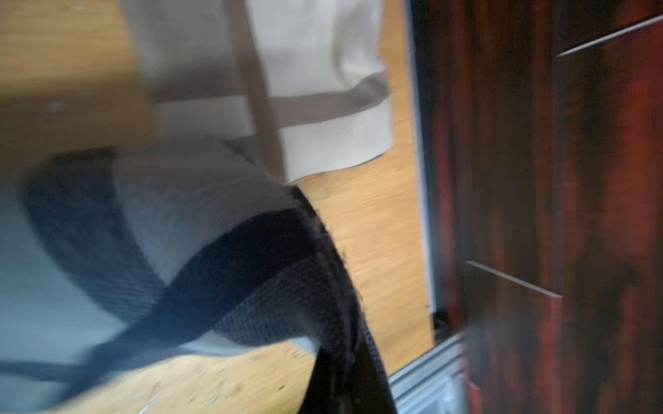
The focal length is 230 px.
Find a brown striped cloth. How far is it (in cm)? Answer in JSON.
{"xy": [263, 75], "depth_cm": 22.1}
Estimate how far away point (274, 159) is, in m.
0.237
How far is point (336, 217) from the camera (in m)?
0.297
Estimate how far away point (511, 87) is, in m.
0.248
